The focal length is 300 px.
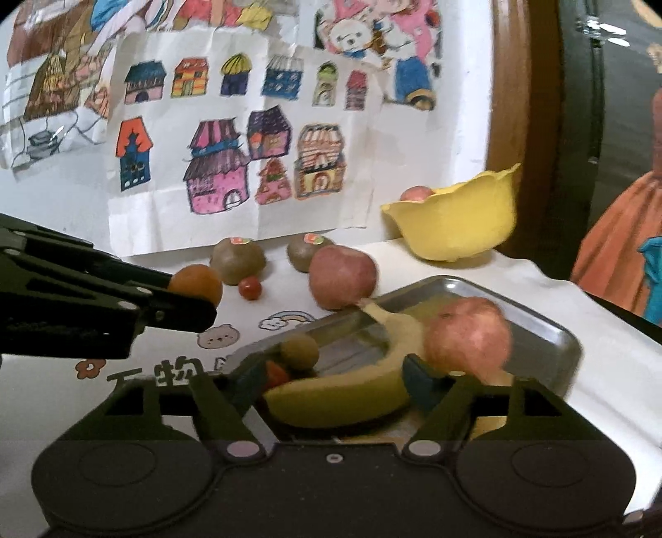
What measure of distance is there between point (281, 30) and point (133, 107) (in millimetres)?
199

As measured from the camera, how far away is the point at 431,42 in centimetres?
39.7

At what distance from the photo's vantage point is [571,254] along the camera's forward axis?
0.586 metres

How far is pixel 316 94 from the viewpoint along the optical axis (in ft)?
1.141

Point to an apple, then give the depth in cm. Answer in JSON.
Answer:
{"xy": [468, 337], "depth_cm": 17.9}

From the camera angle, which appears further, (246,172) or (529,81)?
(529,81)

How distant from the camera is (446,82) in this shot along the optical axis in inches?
17.88

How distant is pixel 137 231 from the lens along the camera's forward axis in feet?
0.962

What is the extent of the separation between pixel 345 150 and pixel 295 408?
353 mm

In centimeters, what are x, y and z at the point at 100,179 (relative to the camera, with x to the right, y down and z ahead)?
(-25.4, -11.4, 25.2)

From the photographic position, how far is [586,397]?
0.631 ft

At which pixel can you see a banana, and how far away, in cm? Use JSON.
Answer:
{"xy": [344, 399], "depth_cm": 17.6}

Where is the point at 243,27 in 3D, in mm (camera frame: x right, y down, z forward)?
(-105, -299, 256)

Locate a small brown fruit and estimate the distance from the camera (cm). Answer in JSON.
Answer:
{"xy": [300, 352], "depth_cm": 21.9}

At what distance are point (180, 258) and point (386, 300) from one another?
24.5 cm

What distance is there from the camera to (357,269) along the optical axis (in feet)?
0.940

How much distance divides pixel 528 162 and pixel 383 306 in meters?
0.419

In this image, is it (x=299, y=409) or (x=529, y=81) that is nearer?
(x=299, y=409)

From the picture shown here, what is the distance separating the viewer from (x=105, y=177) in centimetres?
25.4

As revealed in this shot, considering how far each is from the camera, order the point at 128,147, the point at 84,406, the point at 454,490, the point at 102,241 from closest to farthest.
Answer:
the point at 454,490 → the point at 84,406 → the point at 128,147 → the point at 102,241
